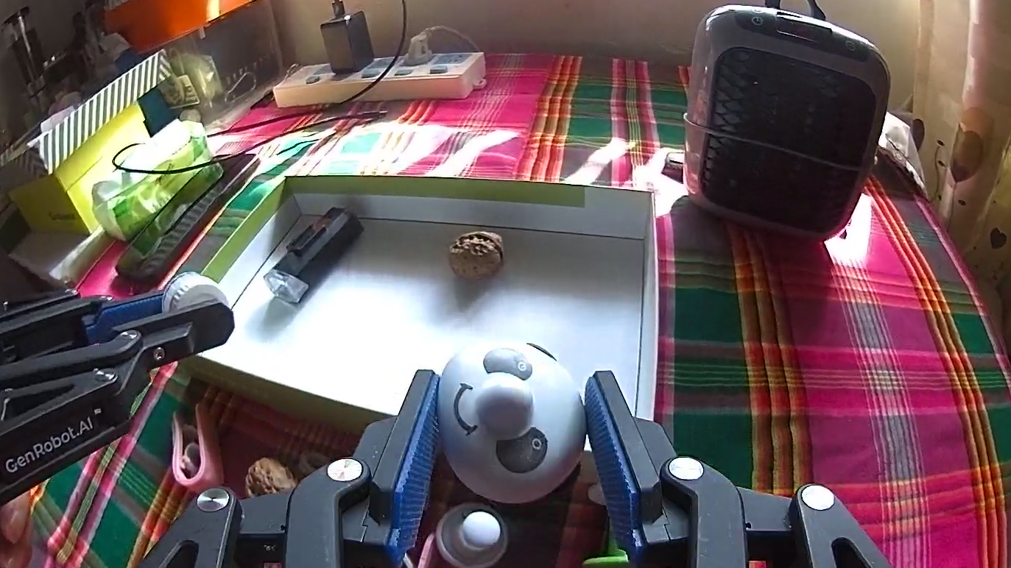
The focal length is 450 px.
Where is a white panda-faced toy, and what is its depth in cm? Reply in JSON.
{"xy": [510, 405], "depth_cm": 10.2}
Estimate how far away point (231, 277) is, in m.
0.24
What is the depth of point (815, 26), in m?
0.17
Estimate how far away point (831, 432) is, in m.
0.16
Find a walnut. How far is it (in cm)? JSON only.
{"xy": [477, 251], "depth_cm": 22.8}
